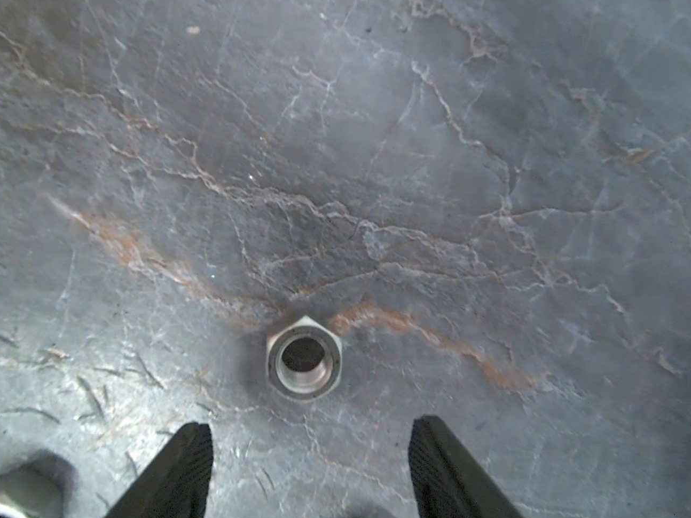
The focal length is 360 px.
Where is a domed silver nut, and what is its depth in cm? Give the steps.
Location: (303, 350)
Edges: (302, 399), (305, 316)
Span in the image = √((305 - 302)² + (399 - 316)²) = 83 px
True span ≈ 2.7 cm
Distance from the camera = focal length × true span / span in the image = 360 × 2.7 / 83 = 11.7 cm
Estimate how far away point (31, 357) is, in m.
0.112
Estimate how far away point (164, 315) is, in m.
0.116
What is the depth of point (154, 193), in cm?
11.3
